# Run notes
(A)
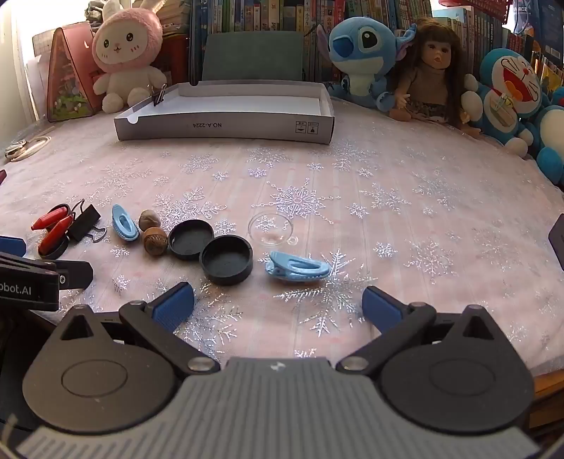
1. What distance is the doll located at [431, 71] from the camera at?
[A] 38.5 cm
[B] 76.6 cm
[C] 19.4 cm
A
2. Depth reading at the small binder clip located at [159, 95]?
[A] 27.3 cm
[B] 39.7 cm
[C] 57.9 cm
B
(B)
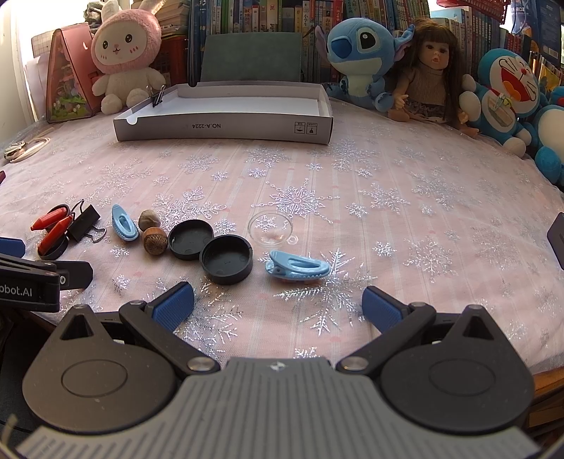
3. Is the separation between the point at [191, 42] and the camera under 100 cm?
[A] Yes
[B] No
A
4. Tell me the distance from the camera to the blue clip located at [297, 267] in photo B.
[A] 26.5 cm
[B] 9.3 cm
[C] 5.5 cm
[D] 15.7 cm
D
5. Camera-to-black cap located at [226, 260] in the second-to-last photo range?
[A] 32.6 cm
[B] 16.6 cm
B
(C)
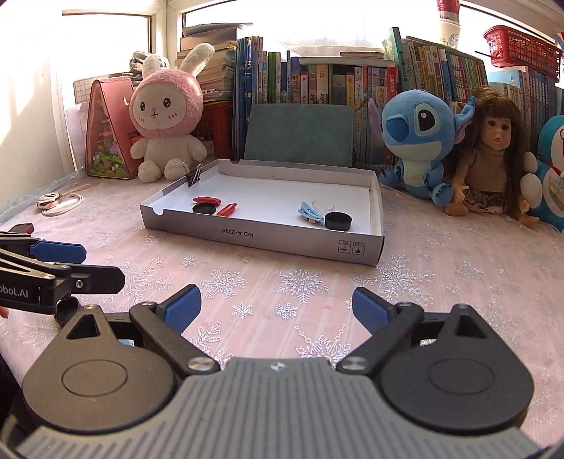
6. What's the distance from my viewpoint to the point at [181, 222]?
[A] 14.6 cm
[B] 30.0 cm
B
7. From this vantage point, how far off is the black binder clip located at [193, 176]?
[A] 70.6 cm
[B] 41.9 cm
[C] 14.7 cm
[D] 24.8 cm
B
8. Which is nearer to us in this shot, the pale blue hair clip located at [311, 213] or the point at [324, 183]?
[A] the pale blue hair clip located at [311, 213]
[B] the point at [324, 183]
A
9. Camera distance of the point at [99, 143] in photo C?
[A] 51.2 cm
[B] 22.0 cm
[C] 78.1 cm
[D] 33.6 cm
A
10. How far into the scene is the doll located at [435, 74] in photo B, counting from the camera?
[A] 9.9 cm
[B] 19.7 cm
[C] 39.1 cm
C
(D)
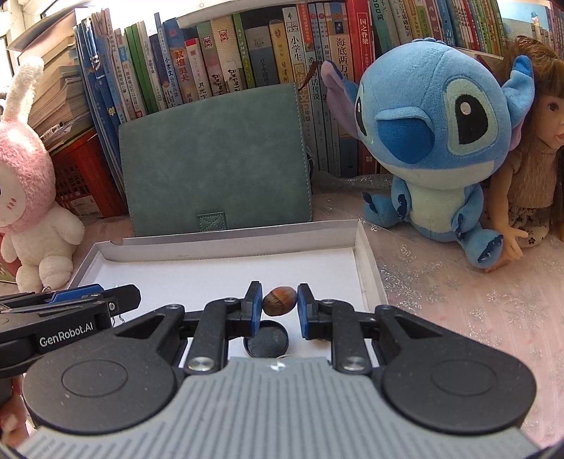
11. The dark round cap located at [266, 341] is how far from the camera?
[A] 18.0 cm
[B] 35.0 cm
A
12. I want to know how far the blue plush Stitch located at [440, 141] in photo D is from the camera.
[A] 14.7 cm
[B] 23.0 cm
A
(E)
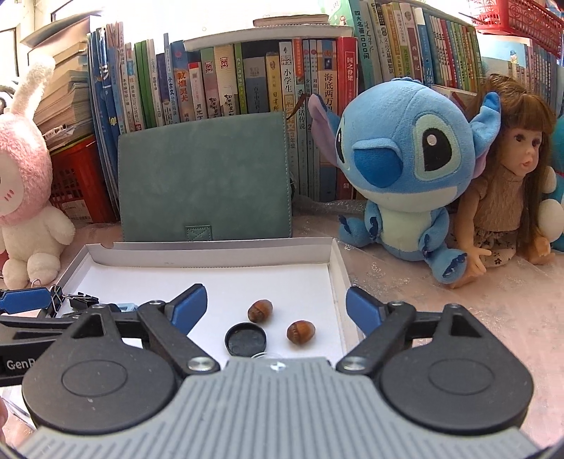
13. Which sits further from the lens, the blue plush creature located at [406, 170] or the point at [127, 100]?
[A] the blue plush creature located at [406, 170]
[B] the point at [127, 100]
B
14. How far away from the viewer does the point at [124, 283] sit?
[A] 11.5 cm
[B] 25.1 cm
B
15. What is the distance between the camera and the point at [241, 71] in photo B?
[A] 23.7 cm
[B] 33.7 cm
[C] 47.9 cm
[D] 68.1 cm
C
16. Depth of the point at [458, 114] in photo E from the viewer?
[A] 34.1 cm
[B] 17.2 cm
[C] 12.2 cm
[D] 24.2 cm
B
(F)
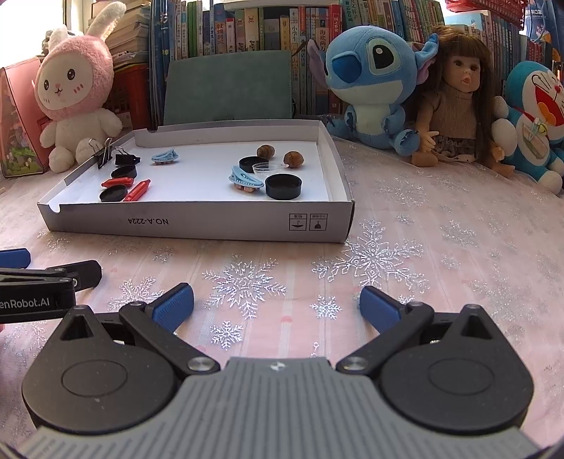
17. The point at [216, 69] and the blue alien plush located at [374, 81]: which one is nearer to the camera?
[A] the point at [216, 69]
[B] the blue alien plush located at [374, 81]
B
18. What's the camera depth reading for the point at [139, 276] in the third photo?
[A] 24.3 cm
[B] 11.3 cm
A
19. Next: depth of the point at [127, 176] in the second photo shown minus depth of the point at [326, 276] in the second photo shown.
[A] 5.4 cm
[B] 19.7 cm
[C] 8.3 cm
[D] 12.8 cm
C
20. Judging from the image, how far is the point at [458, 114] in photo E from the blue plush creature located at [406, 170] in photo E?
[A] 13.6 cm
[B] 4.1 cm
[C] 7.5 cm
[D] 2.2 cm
C
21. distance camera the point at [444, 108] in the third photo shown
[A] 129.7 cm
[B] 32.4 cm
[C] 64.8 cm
B
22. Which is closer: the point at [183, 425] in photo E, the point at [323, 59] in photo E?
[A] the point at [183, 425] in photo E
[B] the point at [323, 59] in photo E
A
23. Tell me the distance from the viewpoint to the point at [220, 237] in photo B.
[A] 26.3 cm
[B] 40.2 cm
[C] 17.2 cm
C
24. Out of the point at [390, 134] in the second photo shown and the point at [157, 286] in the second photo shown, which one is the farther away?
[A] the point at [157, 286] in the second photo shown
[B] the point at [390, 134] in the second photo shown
B
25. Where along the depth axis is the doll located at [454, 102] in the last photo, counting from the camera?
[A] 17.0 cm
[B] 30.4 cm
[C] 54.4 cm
B
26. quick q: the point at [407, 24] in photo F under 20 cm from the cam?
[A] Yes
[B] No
B
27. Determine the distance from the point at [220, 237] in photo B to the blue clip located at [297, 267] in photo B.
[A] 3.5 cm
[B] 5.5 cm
B
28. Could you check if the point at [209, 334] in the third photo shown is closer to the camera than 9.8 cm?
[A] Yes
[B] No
B
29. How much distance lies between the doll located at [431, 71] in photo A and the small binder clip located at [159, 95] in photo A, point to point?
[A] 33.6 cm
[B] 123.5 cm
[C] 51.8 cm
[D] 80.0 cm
C
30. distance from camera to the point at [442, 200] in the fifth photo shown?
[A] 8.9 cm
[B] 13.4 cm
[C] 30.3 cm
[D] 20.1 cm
D
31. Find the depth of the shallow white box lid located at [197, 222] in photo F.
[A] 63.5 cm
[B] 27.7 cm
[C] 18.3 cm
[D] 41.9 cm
C
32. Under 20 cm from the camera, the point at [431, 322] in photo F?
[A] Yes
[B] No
A
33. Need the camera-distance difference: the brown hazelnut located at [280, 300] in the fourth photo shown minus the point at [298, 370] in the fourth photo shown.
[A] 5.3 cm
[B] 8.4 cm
B
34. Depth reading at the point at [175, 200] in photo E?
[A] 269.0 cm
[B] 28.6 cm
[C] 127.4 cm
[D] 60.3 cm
B
